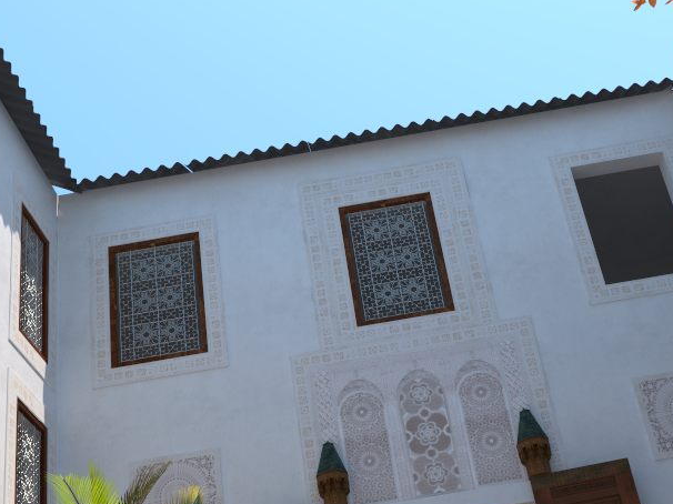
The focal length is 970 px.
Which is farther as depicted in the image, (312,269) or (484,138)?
(484,138)

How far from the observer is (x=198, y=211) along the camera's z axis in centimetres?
701

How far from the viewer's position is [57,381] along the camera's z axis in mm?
6357

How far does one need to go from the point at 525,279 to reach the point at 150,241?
8.55ft

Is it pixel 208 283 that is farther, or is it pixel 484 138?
pixel 484 138

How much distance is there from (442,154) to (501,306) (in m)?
1.31

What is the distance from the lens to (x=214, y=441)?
236 inches

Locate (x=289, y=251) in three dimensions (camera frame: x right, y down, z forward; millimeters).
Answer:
(-321, 1, 6726)

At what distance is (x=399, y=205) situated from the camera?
686 centimetres

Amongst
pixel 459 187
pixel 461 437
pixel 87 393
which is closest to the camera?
pixel 461 437

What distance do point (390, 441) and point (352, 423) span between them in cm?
27

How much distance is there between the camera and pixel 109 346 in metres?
6.46

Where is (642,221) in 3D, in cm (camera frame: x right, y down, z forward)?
(265, -26, 846)

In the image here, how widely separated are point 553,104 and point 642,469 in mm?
2842

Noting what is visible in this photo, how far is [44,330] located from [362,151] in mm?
2537

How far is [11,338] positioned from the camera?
571 centimetres

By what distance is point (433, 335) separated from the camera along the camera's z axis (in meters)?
6.22

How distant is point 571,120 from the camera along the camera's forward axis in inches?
279

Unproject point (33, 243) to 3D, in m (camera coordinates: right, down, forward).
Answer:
(-2.00, -0.05, 6.54)

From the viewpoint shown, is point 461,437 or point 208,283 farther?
point 208,283

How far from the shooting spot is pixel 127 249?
6909mm

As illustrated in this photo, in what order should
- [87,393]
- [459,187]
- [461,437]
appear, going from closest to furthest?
[461,437]
[87,393]
[459,187]

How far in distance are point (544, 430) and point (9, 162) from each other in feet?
12.3
